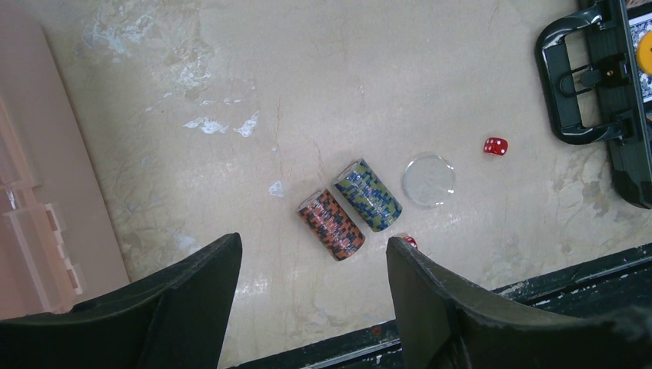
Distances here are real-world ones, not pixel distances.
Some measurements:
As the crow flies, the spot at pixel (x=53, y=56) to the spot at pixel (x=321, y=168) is 275 mm.
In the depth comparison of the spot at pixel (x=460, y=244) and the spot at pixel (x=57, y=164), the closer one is the spot at pixel (x=57, y=164).
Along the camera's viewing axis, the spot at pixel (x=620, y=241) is 411 mm out.
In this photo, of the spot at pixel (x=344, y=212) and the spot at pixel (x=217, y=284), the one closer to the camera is the spot at pixel (x=217, y=284).
